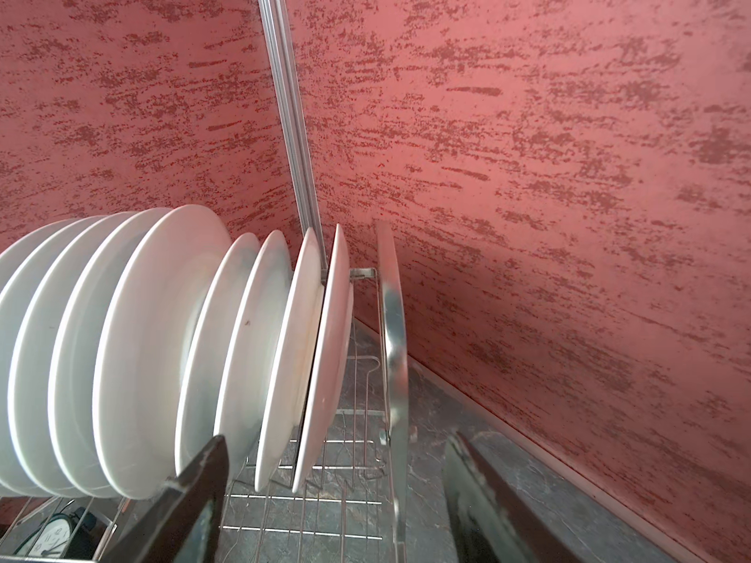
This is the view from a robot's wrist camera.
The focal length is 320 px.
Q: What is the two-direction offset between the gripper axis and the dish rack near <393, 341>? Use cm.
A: Right 3.8 centimetres, down 2.8 centimetres
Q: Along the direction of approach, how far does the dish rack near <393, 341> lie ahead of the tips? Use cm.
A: 8.5 centimetres
